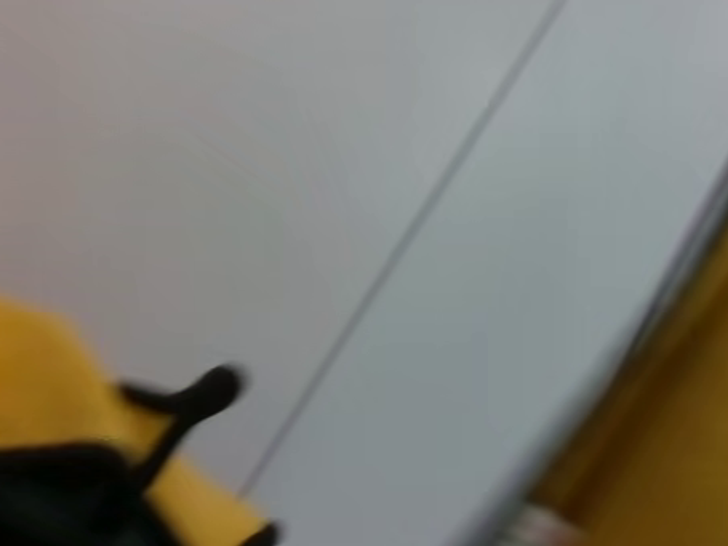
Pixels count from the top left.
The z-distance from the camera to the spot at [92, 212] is 505 millimeters.
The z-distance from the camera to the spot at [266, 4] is 518 millimeters.
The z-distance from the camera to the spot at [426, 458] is 742 millimeters.
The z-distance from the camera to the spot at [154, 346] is 549 millimeters.
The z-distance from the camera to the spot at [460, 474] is 782 millimeters.
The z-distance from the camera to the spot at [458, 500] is 791 millimeters.
